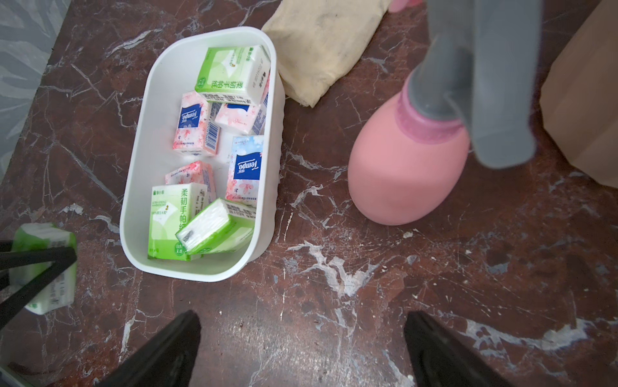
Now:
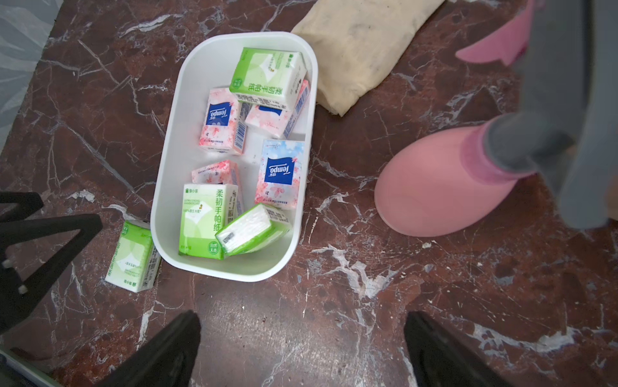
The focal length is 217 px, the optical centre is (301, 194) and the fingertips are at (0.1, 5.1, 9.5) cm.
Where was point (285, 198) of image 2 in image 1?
[254, 194]
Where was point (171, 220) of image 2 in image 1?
[139, 223]
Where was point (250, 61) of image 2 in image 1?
[213, 59]
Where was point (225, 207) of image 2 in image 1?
[191, 207]
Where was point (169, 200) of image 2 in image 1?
[137, 204]
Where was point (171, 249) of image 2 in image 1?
[140, 253]
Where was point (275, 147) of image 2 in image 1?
[243, 143]
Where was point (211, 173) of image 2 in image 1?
[183, 175]
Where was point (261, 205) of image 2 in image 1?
[223, 201]
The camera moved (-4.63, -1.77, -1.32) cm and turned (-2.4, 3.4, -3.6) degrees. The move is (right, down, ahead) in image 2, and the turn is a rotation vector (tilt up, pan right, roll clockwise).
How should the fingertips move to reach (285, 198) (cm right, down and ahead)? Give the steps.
Same point in image 1: (254, 194)
Lens distortion: small
Without the rotation = (254, 194) rotated by (2.4, -3.4, 3.6) degrees = (241, 181)
Parallax in x = 241 - 285 = -44 px
Pixels from centre = 241 - 301 = -60 px
Depth = (focal length * move right - pixels from centre * move ahead) / parallax = (217 * (-4.63) - (-60) * (-1.32)) / (-44) = (-1004.71 - 79.2) / (-44) = -1083.91 / (-44) = 24.6 cm
Right of the camera = (x - centre x) * depth / focal length = (285 - 301) * 24.6 / 217 = -1.8 cm
Down from the camera = (y - centre y) * depth / focal length = (198 - 194) * 24.6 / 217 = 0.5 cm
From the fingertips = (right, down, depth) - fingertips = (-1.8, 0.5, 24.6) - (0.1, 5.1, 9.5) = (-1.9, -4.6, 15.1) cm
Would the fingertips close on that exact spot? no
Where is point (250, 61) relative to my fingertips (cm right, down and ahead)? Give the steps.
Same point in image 1: (213, 59)
Lens distortion: small
Without the rotation = (213, 59) rotated by (2.4, -3.4, 3.6) degrees = (204, 36)
Parallax in x = 204 - 250 = -46 px
Pixels from centre = 204 - 301 = -97 px
Depth = (focal length * move right - pixels from centre * move ahead) / parallax = (217 * (-4.63) - (-97) * (-1.32)) / (-46) = (-1004.71 - 128.04) / (-46) = -1132.75 / (-46) = 24.6 cm
Right of the camera ≈ -5.8 cm
Down from the camera ≈ -14.1 cm
From the fingertips = (right, down, depth) - fingertips = (-5.8, -14.1, 24.6) - (0.1, 5.1, 9.5) = (-5.9, -19.2, 15.1) cm
Would the fingertips close on that exact spot? no
